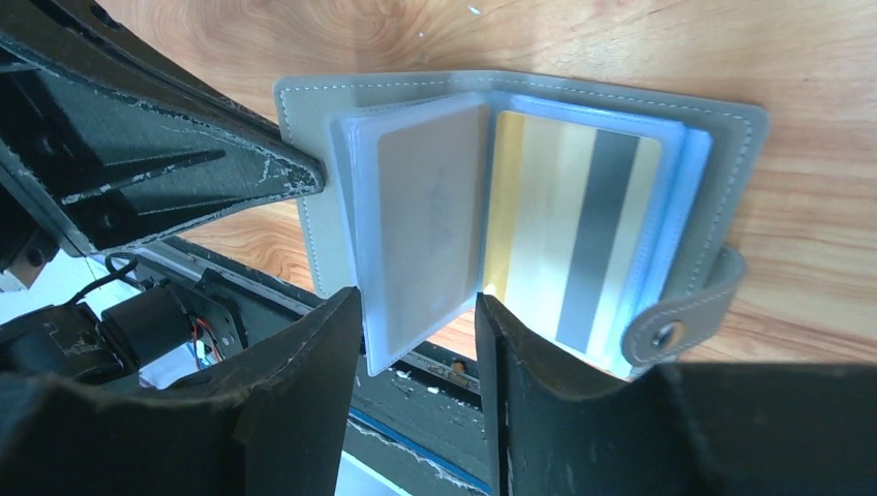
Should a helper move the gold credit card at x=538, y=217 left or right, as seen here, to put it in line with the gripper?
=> left
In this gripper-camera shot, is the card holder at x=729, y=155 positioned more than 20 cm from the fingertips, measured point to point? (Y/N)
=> N
